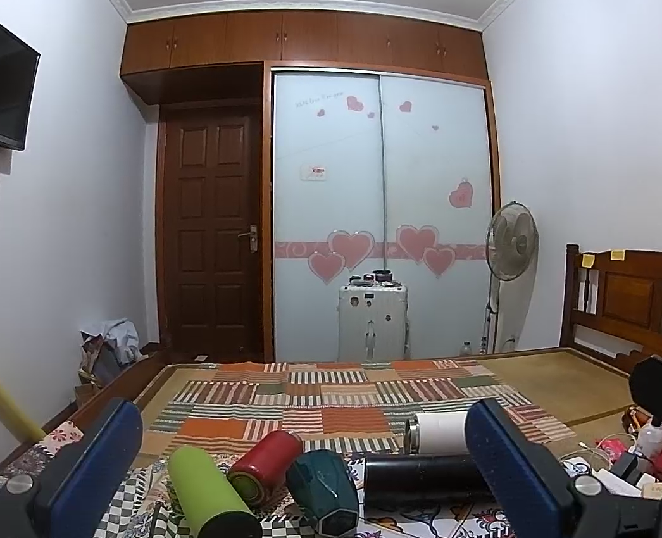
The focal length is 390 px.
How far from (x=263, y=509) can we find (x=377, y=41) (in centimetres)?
266.2

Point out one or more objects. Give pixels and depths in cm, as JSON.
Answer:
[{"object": "red cup", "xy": [266, 462], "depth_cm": 40.3}, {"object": "patchwork blanket", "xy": [336, 395], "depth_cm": 120.8}, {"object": "white cup", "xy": [437, 430], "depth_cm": 43.7}, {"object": "long black flask", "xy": [421, 481], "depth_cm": 36.6}, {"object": "lime green cup", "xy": [212, 503], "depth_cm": 30.0}, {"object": "dark teal faceted cup", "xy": [322, 490], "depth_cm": 34.2}]

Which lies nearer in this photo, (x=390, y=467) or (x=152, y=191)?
(x=390, y=467)

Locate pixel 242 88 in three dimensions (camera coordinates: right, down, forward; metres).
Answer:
(-0.632, -1.341, 2.601)

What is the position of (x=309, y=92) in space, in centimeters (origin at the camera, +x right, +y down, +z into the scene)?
(-12.1, -112.9, 231.1)

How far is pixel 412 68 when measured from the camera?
7.642 ft

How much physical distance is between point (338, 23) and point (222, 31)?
775mm

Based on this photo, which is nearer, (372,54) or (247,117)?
(372,54)

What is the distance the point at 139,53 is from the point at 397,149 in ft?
6.115

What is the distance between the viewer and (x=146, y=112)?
2.720m

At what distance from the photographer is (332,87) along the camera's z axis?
2323 millimetres

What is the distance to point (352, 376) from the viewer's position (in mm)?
1391

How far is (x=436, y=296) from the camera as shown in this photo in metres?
2.437

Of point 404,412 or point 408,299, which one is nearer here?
point 404,412

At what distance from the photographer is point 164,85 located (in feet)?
7.849

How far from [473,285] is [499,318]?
0.925 feet

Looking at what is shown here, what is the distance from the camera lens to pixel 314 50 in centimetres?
225.3

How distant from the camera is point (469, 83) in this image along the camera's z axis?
2.372m
